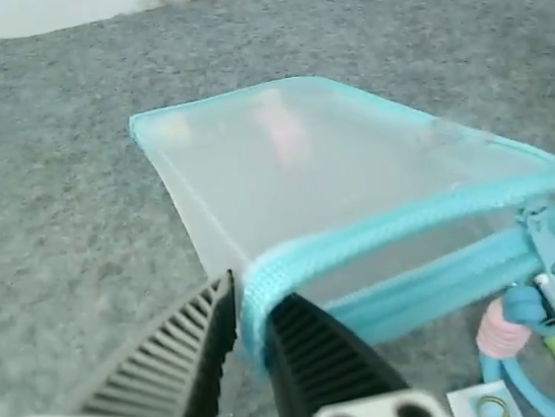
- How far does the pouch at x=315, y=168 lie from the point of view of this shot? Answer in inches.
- 9.0 inches or so.
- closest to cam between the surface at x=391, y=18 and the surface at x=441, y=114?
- Closer: the surface at x=441, y=114
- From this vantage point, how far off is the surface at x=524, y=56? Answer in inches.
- Close to 12.5 inches.
